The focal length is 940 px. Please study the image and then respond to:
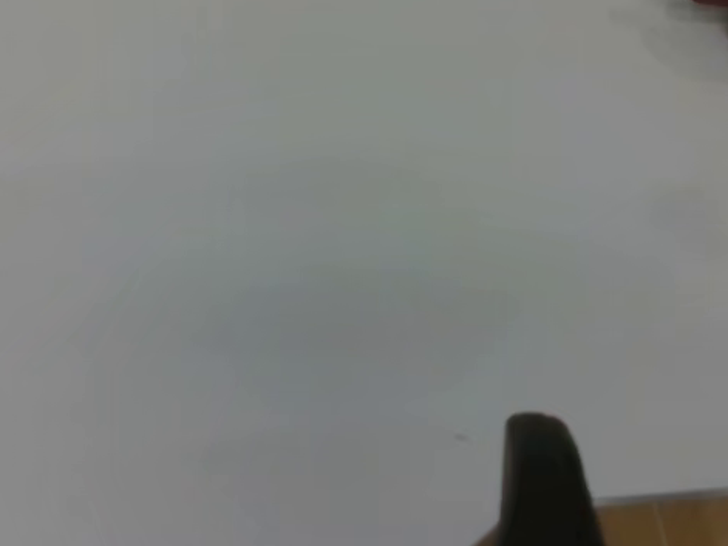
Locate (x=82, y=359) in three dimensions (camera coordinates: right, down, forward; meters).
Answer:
(-0.146, 0.045, 0.501)

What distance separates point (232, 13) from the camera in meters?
0.596

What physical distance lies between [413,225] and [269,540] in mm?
186

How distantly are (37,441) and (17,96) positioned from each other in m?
0.213

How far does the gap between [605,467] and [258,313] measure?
0.196 m

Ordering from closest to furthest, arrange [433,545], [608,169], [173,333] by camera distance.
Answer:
[433,545] → [173,333] → [608,169]

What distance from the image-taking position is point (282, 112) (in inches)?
22.20

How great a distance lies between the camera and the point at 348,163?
1.802 ft

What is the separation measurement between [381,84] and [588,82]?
126mm

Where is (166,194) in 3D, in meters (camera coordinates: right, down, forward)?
(-0.112, -0.045, 0.541)

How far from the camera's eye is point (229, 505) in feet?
1.534

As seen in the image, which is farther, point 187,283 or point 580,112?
point 580,112

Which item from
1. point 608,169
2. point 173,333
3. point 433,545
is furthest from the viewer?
point 608,169

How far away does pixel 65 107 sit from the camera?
1.859 ft

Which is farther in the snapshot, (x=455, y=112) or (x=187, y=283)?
(x=455, y=112)

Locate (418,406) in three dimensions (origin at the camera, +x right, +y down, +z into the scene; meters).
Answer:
(0.028, 0.069, 0.487)

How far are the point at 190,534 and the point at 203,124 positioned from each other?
0.773 ft

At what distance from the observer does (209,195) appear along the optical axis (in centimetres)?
54.1

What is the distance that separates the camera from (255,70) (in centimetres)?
57.7

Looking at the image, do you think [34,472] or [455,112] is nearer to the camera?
[34,472]

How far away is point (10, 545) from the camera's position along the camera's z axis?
46.2cm

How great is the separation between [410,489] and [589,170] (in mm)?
212

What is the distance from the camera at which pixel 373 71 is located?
1.889ft
